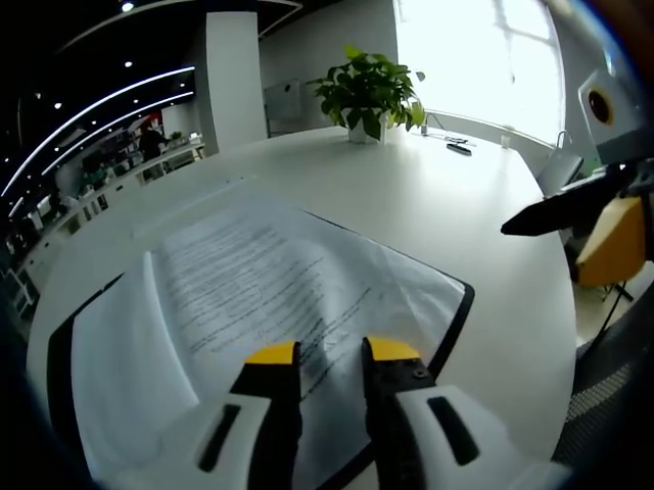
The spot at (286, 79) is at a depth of 98.6 in.
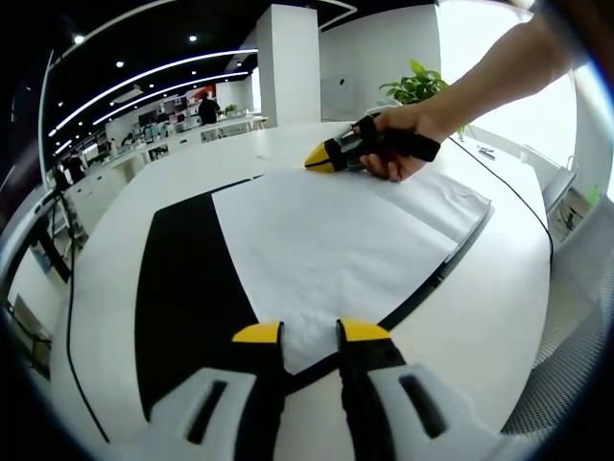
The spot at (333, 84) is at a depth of 113.3 in.
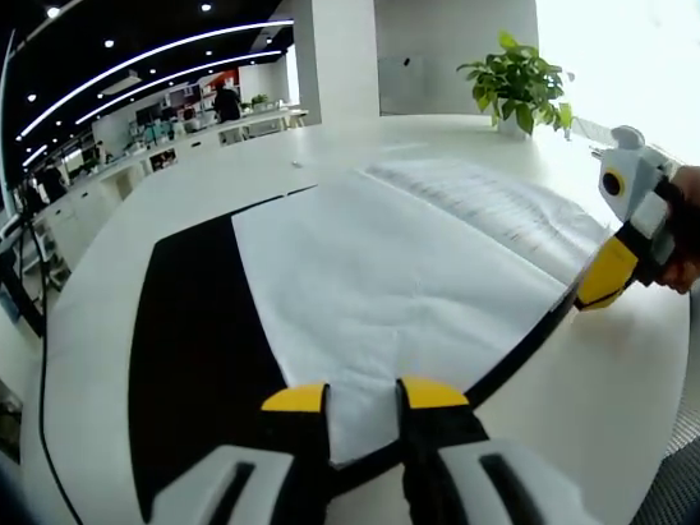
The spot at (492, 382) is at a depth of 4.5 in.
